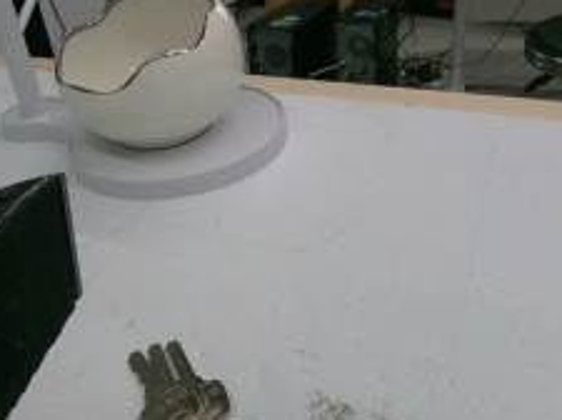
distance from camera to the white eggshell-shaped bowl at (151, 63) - 34 centimeters
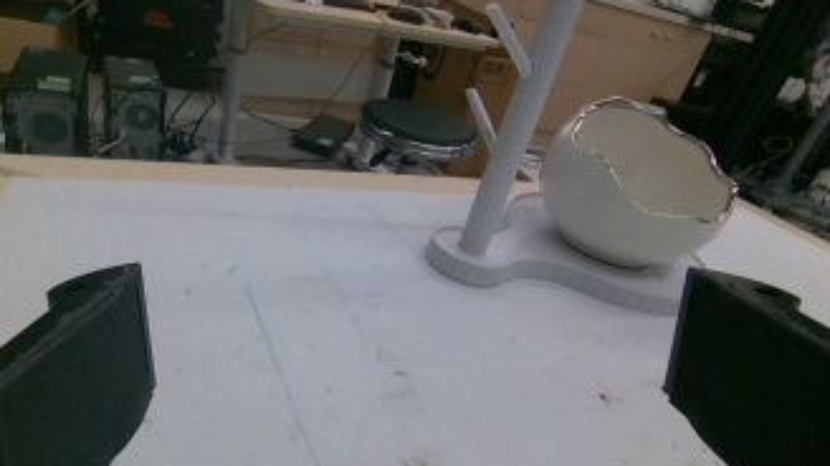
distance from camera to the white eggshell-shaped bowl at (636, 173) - 45 centimeters
